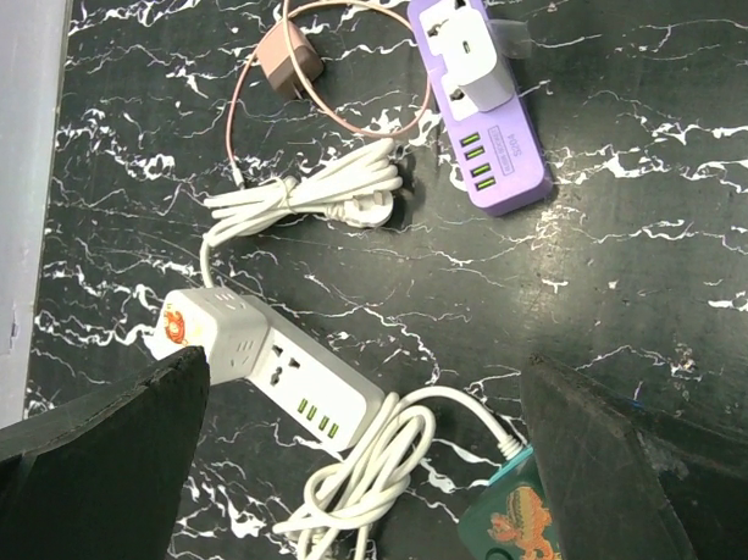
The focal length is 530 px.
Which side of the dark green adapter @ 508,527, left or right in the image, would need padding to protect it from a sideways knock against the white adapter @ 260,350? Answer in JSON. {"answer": "left"}
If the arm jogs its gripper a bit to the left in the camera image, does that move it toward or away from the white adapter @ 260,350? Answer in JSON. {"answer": "toward"}
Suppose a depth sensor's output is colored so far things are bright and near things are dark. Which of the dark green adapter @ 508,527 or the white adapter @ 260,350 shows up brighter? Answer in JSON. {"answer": "the white adapter"}
